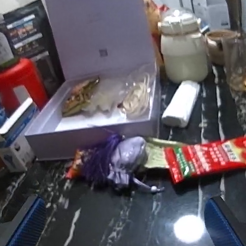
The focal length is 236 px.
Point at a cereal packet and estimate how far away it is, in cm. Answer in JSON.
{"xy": [81, 98], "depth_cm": 47.2}
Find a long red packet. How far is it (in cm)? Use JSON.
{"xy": [214, 159], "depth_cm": 28.9}
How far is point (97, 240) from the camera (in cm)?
25.5
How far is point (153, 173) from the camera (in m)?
0.319
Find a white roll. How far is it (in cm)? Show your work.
Position in the image: (180, 106)
Endpoints: (171, 100), (193, 108)
Apparent span = sqrt((193 - 171)^2 + (108 - 100)^2) = 23 px
True span ≈ 4.3 cm
Distance = focal length * true span / apparent span = 236 * 4.3 / 23 = 44.1 cm
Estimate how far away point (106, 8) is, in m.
0.452
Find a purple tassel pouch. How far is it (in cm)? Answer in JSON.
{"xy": [123, 159], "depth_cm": 30.1}
